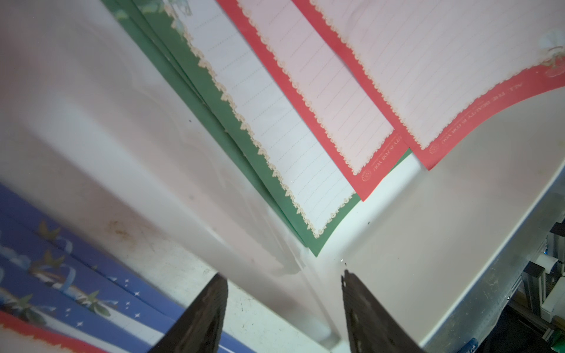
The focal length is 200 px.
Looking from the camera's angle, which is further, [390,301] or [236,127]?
[390,301]

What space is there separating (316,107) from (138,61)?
9.6 cm

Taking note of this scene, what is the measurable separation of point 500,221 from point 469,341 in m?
0.509

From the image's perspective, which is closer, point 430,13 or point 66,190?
point 66,190

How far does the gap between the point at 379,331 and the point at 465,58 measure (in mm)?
196

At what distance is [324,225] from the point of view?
0.160 m

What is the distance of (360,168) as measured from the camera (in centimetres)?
15.9

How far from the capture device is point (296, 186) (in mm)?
139

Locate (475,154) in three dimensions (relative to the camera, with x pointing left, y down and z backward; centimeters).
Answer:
(-17.2, -1.6, -17.7)

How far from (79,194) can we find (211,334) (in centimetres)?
8.5

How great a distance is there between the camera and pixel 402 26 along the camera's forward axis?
13.6 centimetres

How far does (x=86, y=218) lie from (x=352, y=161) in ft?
0.537

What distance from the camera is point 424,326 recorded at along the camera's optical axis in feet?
0.440

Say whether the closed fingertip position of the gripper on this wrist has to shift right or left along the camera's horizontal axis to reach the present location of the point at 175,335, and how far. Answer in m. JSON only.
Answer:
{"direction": "left", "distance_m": 0.033}

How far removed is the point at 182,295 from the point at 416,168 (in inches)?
8.50

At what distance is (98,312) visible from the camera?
0.356 feet

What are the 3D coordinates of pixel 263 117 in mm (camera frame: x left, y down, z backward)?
(12, -31, -116)

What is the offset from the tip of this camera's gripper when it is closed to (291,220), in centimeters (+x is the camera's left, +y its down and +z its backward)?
(-0.5, -1.9, -4.9)

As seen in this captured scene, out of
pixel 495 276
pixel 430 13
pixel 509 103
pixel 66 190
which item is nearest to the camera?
pixel 66 190

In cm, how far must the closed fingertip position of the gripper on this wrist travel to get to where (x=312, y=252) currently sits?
7.2

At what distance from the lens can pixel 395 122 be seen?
159mm

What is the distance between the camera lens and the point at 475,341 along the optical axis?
17.67 inches

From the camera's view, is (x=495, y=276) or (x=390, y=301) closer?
(x=390, y=301)

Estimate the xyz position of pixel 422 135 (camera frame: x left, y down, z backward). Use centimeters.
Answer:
(-12.2, -3.1, -17.3)

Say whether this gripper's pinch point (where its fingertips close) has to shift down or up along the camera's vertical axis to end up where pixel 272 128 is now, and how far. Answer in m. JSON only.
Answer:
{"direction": "up", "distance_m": 0.076}

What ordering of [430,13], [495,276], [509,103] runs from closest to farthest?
[430,13]
[509,103]
[495,276]

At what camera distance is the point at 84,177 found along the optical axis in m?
0.092
